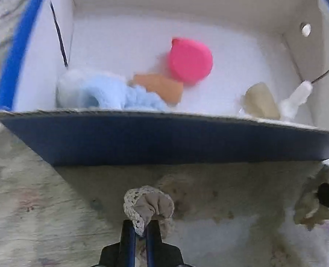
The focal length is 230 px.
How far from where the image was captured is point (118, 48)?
24.3 cm

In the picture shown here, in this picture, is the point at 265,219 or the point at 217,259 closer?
the point at 217,259

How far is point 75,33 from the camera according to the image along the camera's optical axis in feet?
0.794

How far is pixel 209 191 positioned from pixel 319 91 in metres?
0.223

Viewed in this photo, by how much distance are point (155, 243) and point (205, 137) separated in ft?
0.204

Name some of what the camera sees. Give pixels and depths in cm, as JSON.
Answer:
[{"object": "printed cover", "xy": [14, 210], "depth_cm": 15.3}, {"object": "pink cup", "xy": [189, 60], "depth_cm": 21.5}, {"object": "beige scrunchie", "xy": [150, 206], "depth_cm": 13.1}]

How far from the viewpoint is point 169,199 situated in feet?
0.431

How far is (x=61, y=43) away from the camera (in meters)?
0.189

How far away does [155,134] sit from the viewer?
116 millimetres

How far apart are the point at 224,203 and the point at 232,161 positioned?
1.60 inches

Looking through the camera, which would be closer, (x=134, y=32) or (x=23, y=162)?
(x=23, y=162)

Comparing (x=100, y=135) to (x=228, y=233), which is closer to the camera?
(x=100, y=135)

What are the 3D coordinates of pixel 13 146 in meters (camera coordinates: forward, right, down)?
(0.180, -0.142, 0.007)

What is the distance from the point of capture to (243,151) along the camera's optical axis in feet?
0.557

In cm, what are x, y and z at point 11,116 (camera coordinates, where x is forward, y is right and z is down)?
(8.1, -6.5, -1.0)

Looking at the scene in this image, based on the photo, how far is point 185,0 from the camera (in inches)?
10.69

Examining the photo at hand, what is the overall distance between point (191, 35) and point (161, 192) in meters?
0.218

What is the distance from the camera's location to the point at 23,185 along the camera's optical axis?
16.5 cm
